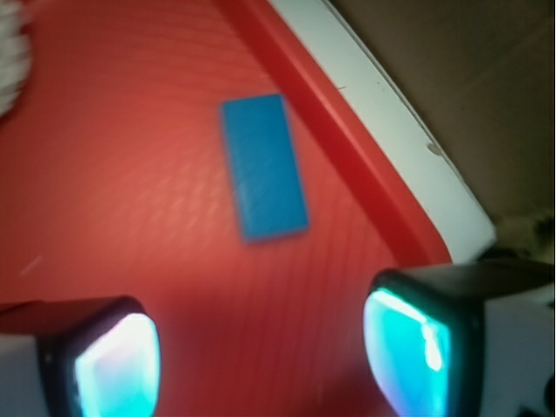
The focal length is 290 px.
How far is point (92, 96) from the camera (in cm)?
13.3
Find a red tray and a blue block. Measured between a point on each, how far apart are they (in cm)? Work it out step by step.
Red tray: pixel (116, 204), depth: about 12.9 cm
Blue block: pixel (269, 195), depth: about 12.2 cm
Difference in the image plane: about 7.0 cm
Depth difference = 12.9 - 12.2 = 0.7 cm
Total distance = sqrt(difference in the image plane^2 + depth difference^2) = sqrt(7.0^2 + 0.7^2) = 7.0 cm
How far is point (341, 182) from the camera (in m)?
0.140
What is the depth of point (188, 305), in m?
0.127
